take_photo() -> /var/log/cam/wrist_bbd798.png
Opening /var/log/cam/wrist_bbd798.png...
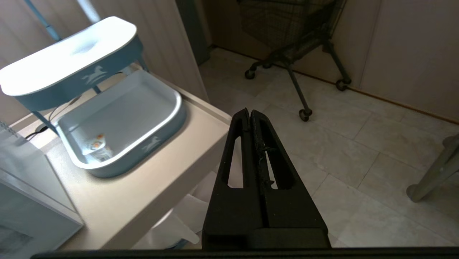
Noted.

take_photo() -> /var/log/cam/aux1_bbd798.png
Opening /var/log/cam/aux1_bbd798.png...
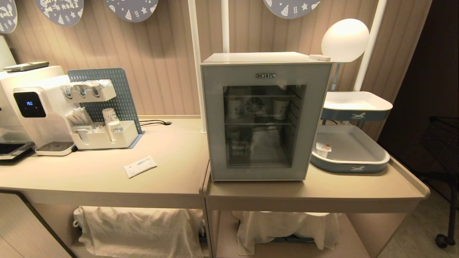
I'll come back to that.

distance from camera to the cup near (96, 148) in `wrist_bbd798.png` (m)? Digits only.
0.62
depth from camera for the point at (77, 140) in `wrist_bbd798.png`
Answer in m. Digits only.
0.72
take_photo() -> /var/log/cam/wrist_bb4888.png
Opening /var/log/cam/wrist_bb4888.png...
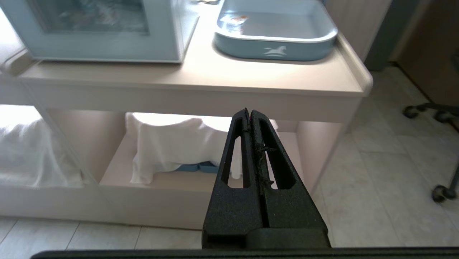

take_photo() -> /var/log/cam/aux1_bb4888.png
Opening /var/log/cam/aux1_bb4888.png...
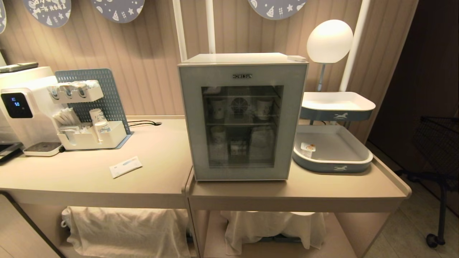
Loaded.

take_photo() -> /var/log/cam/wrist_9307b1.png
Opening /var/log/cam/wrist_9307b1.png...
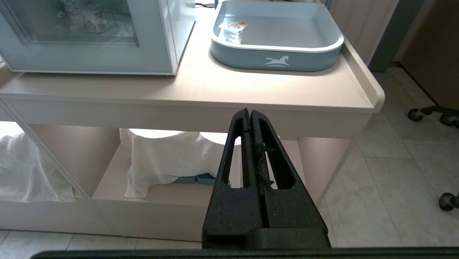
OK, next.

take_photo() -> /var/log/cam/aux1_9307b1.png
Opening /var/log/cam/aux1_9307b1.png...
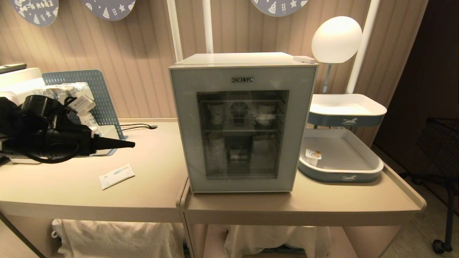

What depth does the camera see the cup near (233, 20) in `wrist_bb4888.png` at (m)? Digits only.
0.64
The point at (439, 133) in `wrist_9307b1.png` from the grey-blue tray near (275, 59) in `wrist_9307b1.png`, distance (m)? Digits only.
1.74
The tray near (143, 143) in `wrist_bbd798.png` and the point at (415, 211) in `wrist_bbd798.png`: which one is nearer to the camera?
tray near (143, 143) in `wrist_bbd798.png`
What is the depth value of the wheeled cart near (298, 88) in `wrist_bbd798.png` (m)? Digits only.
1.75
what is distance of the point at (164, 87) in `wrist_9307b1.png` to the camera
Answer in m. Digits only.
0.51
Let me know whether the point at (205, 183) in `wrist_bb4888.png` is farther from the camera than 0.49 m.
yes
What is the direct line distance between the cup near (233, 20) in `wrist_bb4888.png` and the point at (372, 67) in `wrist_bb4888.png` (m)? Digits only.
2.17
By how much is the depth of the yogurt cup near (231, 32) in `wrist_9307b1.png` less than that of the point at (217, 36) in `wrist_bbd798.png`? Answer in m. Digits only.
2.03
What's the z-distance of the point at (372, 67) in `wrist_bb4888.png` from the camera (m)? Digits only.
2.27
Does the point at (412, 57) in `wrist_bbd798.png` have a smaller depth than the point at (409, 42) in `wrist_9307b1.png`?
yes
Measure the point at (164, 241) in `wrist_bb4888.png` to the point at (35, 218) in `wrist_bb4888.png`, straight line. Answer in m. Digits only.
0.70
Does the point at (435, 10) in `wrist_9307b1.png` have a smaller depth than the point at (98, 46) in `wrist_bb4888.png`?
no
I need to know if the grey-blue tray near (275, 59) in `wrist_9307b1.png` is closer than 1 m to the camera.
yes
